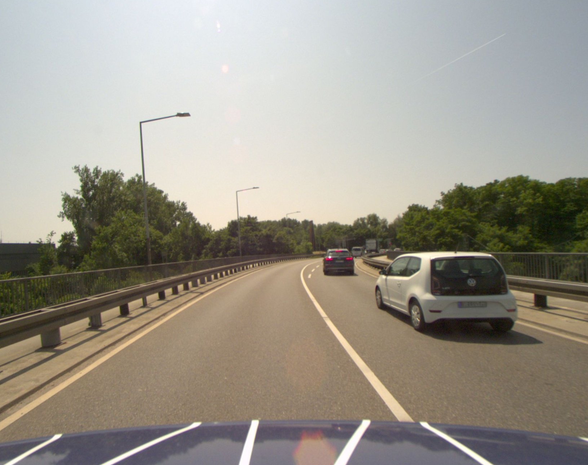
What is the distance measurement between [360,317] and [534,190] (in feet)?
277

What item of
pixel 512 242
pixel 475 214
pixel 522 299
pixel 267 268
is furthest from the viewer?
pixel 475 214

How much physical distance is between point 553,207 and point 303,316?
9290 centimetres

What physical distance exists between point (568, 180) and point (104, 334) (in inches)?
3884

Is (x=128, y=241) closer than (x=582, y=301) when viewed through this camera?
No

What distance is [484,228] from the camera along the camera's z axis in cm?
7257

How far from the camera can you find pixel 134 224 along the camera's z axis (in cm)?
6125

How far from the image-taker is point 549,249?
2730 inches

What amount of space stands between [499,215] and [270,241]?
54.6m

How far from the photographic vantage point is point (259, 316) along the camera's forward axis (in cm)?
845

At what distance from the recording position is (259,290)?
14.0 metres

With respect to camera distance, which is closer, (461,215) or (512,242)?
(512,242)

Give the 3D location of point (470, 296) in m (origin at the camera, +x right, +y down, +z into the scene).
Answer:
(2.37, 0.90, 4.82)

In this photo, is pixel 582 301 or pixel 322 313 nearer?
pixel 582 301

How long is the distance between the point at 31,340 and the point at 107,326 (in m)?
3.05

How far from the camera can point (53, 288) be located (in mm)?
8649

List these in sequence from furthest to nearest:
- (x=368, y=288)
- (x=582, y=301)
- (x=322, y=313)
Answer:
(x=368, y=288) → (x=322, y=313) → (x=582, y=301)

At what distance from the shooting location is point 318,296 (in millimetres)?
12221

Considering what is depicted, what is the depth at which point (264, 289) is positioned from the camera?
1410 centimetres

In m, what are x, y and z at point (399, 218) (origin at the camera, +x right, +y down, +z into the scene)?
(24.00, -3.12, 82.25)

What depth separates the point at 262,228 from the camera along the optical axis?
64461mm

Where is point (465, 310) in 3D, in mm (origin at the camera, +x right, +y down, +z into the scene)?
(2311, 1092, 4806)

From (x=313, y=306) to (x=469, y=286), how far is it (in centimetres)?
552
